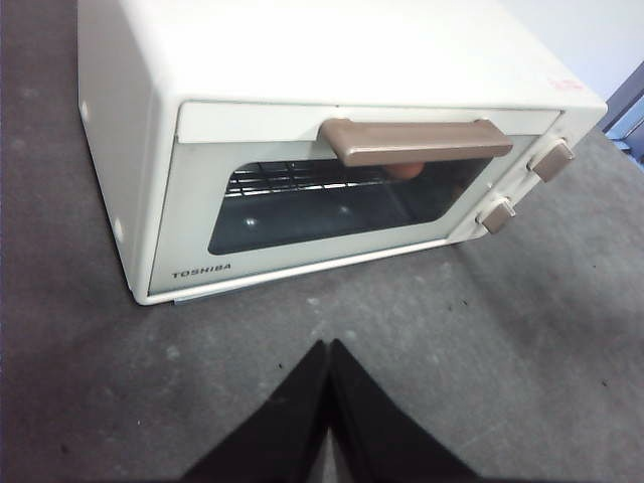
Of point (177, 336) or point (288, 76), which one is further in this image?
point (177, 336)

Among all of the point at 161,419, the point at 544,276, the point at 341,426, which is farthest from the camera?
the point at 544,276

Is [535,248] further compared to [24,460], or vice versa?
[535,248]

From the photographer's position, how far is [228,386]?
1.073 feet

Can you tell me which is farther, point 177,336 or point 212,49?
point 177,336

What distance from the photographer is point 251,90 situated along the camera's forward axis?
0.673 ft

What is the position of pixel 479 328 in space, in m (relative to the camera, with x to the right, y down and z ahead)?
(0.149, 0.086, 0.456)

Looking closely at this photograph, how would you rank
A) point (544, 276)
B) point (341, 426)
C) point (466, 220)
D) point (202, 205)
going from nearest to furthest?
point (341, 426) → point (202, 205) → point (466, 220) → point (544, 276)

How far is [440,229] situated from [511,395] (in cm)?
16.6

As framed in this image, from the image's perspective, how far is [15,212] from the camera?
0.35 meters

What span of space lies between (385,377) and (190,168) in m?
0.24

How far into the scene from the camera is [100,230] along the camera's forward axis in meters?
0.37

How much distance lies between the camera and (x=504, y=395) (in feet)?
1.36

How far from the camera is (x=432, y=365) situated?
40.6cm

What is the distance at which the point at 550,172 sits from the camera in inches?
15.53

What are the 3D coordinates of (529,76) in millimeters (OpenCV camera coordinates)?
(150, -124, 345)

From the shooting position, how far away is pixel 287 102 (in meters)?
0.22

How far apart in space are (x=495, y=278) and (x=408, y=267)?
0.377 ft

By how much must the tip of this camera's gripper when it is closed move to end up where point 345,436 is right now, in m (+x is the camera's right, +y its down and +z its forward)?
(0.002, 0.007, -0.038)

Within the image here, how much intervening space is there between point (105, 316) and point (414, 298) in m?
0.27

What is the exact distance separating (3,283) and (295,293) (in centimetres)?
21.2

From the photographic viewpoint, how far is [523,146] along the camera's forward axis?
370 millimetres

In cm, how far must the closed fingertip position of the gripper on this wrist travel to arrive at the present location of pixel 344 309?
28.7

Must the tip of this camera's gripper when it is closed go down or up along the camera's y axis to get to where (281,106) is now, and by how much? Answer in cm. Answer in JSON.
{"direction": "up", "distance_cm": 9.4}

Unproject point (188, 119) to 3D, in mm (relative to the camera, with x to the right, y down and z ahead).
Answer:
(-61, -54, 200)

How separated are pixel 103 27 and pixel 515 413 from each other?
0.43 meters

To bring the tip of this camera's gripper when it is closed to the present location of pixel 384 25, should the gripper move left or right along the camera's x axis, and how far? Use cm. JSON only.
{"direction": "right", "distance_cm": 3.6}
